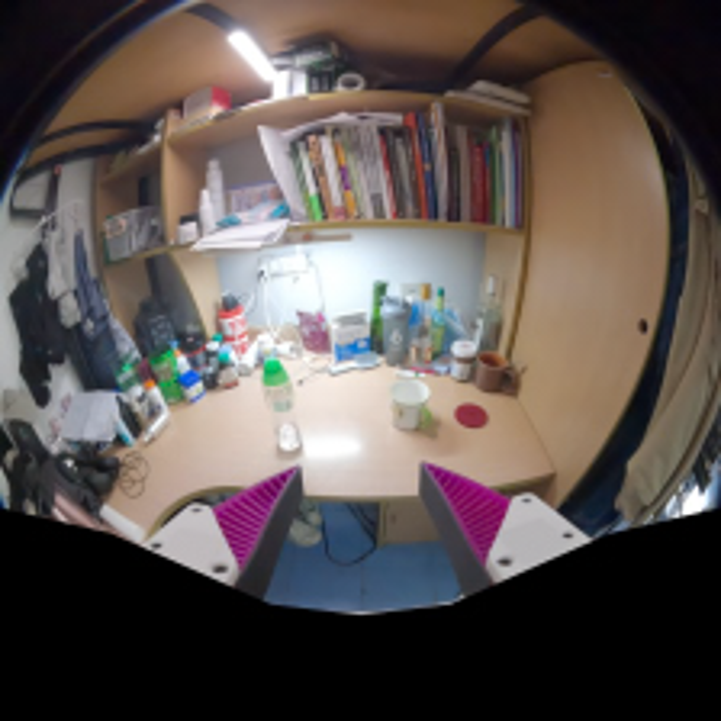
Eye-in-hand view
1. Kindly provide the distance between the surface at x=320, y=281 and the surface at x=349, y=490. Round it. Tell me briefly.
A string stretched from the surface at x=320, y=281 to the surface at x=349, y=490 would measure 0.79 m.
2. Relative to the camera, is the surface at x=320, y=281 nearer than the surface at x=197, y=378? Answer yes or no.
no
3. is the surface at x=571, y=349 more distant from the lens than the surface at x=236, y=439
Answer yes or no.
no
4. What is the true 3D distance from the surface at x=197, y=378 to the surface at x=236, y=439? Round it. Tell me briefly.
Measured in 3D, the distance from the surface at x=197, y=378 to the surface at x=236, y=439 is 0.26 m.
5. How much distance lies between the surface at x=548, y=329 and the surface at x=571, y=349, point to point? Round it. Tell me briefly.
Straight-line distance, the surface at x=548, y=329 to the surface at x=571, y=349: 0.10 m.
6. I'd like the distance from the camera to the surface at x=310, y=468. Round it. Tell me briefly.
In this image, the depth of the surface at x=310, y=468 is roughly 0.58 m.
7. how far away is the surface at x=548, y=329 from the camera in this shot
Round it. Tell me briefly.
The surface at x=548, y=329 is at a depth of 0.58 m.
